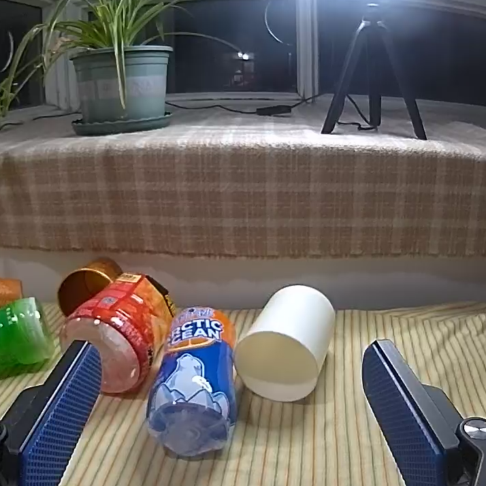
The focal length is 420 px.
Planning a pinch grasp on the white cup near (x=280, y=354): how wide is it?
6.6 centimeters.
